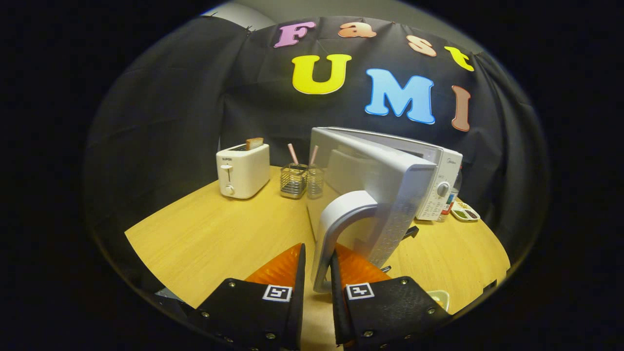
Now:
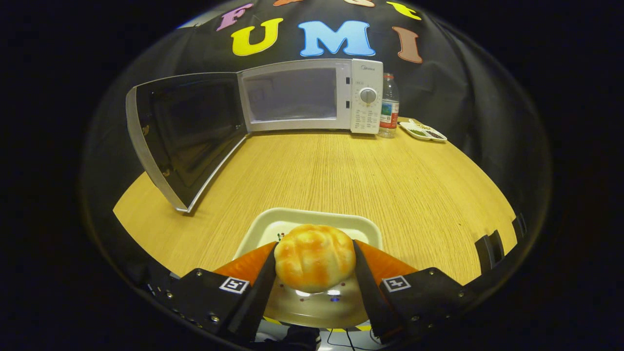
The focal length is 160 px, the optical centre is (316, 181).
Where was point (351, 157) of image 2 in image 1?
[420, 245]
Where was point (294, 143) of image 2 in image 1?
hidden
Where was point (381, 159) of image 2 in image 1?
[440, 246]
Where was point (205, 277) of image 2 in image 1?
on the gripper
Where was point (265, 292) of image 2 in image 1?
on the gripper
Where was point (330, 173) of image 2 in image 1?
[411, 265]
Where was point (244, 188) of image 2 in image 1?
hidden
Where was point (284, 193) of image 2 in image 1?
hidden
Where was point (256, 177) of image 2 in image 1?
hidden
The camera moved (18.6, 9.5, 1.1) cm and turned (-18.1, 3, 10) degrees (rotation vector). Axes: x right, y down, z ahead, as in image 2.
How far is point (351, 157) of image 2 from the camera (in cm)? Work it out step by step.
In image 1: (420, 245)
Lens distortion: too large to triangulate
Depth ~ 34.7 cm
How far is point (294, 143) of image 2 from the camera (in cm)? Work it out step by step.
In image 1: hidden, so can't triangulate
Depth ~ 41.7 cm
